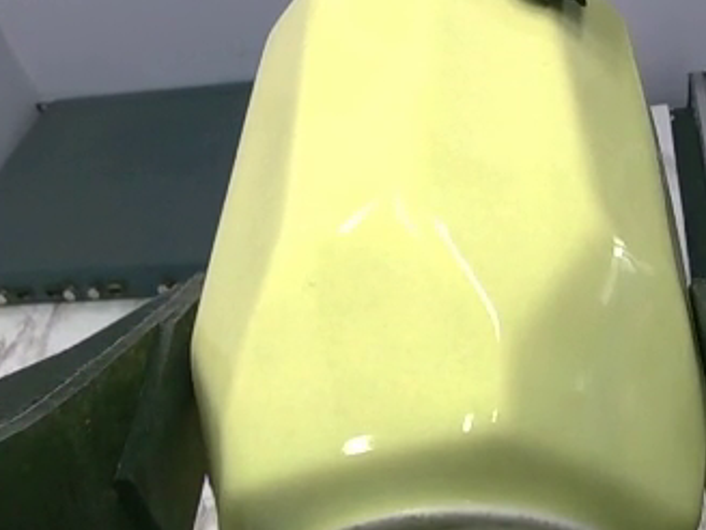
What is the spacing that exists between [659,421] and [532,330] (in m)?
0.02

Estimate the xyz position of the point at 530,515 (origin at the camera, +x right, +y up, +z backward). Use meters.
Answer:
(0.019, -0.027, -0.091)

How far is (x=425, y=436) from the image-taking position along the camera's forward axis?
92 millimetres

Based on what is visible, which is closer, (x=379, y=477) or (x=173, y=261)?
(x=379, y=477)

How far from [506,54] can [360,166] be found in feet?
0.11

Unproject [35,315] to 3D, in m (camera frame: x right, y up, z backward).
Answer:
(-0.286, -0.044, -0.834)

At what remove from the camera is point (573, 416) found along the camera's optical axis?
9.3 cm

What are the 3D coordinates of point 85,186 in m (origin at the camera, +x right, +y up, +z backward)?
(-0.264, 0.080, -0.893)

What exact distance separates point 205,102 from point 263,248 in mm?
872

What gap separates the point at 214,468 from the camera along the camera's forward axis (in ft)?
0.36

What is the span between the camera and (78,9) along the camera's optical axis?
952 millimetres

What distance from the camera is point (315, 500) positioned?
0.10 m

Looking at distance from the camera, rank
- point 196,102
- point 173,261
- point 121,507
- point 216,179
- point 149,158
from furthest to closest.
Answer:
point 196,102 → point 149,158 → point 216,179 → point 173,261 → point 121,507

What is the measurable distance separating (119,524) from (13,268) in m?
0.76

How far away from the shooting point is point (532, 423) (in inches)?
3.58

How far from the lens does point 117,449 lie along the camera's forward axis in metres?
0.11

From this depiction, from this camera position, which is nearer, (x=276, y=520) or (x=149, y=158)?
(x=276, y=520)

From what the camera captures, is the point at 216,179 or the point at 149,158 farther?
the point at 149,158

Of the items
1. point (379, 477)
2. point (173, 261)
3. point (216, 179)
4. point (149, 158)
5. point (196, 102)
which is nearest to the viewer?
point (379, 477)

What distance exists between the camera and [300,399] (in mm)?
100

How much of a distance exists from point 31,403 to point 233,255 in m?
0.04

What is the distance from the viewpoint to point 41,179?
3.033 feet
